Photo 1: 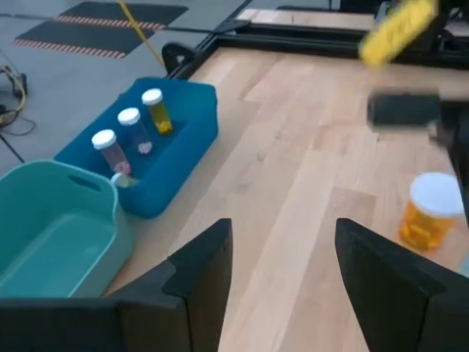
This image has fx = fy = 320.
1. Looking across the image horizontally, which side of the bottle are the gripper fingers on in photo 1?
right
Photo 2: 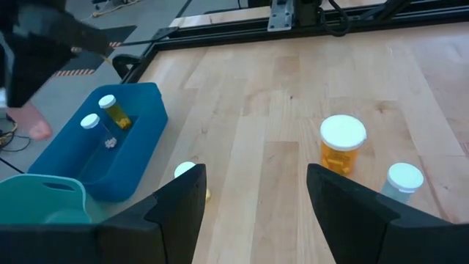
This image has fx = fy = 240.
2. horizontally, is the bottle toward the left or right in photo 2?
right
